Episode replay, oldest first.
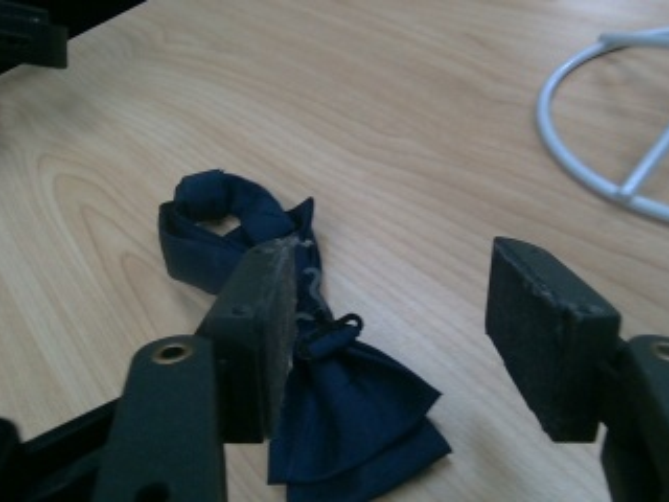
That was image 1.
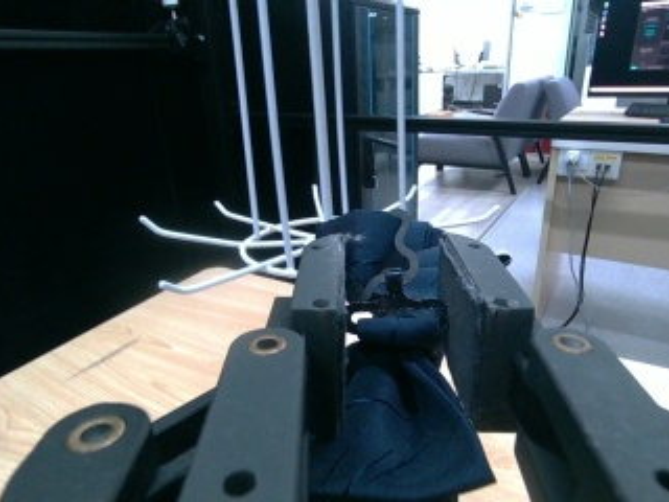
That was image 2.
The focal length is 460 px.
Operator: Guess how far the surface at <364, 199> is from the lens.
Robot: 1637 millimeters
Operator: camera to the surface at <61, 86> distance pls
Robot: 1151 millimeters
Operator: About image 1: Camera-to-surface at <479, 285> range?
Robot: 159 millimeters
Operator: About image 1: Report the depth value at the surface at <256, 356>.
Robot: 73 millimeters
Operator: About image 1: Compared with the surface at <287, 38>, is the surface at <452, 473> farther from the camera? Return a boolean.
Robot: false
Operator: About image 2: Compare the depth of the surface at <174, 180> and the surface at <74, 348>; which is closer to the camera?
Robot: the surface at <74, 348>
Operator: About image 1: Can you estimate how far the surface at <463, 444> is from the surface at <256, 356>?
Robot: 84 millimeters
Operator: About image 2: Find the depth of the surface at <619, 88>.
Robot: 1571 millimeters
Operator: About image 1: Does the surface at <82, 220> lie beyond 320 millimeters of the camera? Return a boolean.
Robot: false
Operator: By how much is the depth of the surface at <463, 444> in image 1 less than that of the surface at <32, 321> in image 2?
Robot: 1070 millimeters
